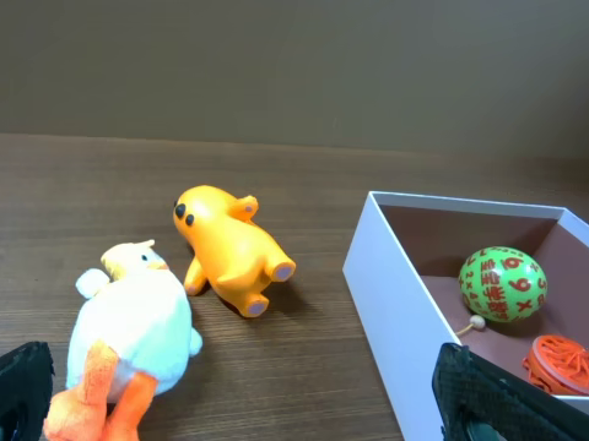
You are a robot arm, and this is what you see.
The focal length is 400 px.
Which side of the green ball, left or right as the camera sees it, would you poke so that it slides farther from the orange toy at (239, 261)?
Answer:
Left.
For 'the gripper does not have the green ball on its ___ side' to be accurate in the camera view, which word goes in the blank, left or right?
Answer:
Left.
